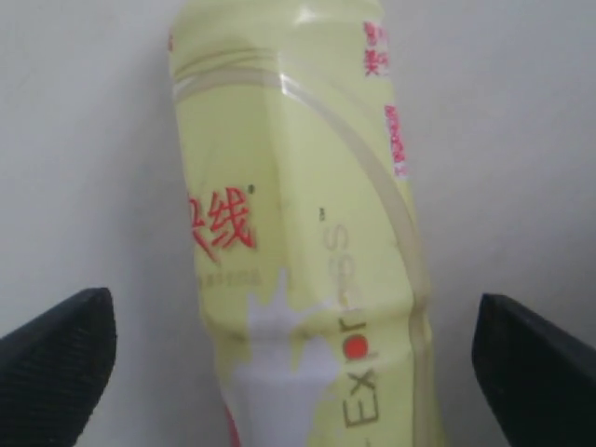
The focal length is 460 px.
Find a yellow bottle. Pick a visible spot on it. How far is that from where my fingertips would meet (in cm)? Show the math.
Where the fingertips would meet: pixel (302, 324), depth ~ 12.0 cm
Yellow bottle: pixel (311, 272), depth ~ 10.2 cm
Forward = object depth - fingertip depth = 10.2 - 12.0 = -1.8 cm
Right of the fingertips ~ 0.2 cm
Down from the fingertips ~ -1.6 cm
Straight-line distance = sqrt(forward**2 + right**2 + down**2) = sqrt((-1.8)**2 + 0.2**2 + (-1.6)**2) = 2.4 cm
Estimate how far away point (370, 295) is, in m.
0.104
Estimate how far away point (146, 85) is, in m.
0.179
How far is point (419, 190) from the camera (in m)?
0.158
